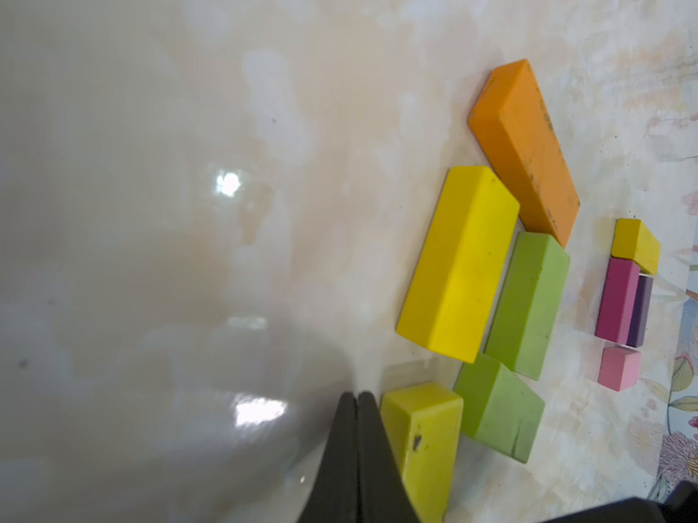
est. length of the long yellow bar @ column 459, row 259 (cm): 5.9
closer one (the long yellow bar @ column 459, row 259, the orange bar @ column 523, row 151): long yellow bar
